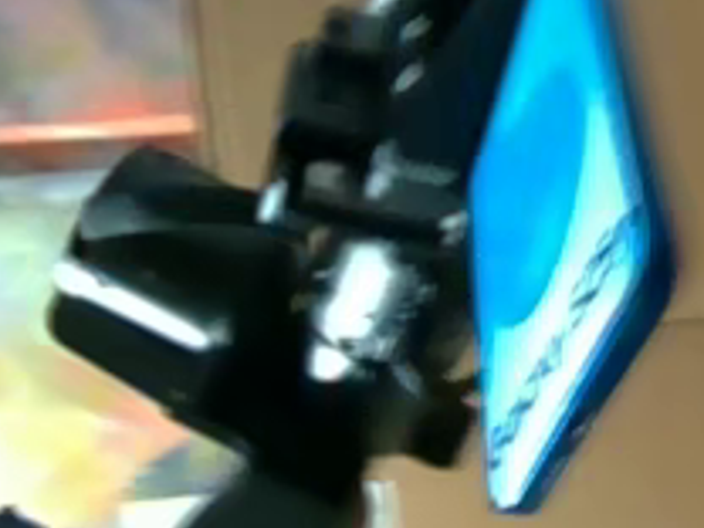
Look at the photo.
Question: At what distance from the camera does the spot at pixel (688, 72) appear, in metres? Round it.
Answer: 0.85 m, roughly.

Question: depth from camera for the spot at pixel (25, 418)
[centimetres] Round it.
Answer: About 99 cm.

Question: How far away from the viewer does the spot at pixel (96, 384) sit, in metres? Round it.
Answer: About 0.97 m from the camera.

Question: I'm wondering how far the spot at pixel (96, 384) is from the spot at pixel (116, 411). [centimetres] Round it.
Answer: Best guess: 3 cm.

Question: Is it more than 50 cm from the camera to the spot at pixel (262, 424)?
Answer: no

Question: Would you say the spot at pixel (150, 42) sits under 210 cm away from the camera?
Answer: yes

